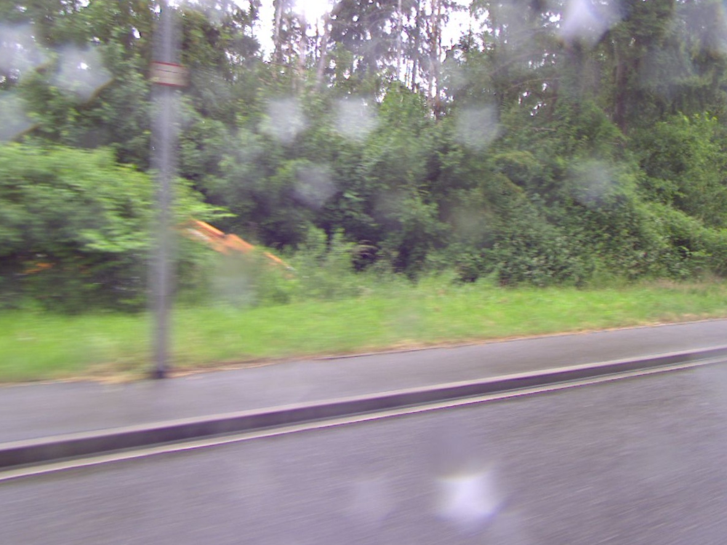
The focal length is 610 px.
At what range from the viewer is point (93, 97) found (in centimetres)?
1877

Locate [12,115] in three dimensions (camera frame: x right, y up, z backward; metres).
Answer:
(-10.81, 4.63, -17.60)

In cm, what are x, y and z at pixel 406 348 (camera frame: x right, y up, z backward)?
(53, -92, -776)

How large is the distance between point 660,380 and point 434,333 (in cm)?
264

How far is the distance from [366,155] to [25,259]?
33.7ft

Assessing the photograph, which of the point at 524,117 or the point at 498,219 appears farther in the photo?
the point at 524,117

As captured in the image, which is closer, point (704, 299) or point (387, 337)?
point (387, 337)

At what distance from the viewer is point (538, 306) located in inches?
419

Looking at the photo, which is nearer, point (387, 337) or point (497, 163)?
point (387, 337)

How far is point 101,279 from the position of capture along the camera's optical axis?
32.9 feet

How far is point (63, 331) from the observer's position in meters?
6.53

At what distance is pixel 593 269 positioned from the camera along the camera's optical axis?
18.1 metres

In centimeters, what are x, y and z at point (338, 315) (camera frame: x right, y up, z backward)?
(-38, -60, -884)

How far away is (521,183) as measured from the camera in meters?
20.8

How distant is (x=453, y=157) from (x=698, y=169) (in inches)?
632

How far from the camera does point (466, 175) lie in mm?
18262

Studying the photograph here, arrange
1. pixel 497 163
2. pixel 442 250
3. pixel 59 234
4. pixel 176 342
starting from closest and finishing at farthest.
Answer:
1. pixel 176 342
2. pixel 59 234
3. pixel 442 250
4. pixel 497 163

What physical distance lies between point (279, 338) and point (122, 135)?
14708mm

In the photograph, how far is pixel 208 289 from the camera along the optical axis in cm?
1046

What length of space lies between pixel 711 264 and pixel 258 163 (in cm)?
1615

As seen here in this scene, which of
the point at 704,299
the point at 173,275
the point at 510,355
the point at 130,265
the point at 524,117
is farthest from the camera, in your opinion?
the point at 524,117

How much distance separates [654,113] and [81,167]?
28.6m

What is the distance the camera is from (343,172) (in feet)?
57.6
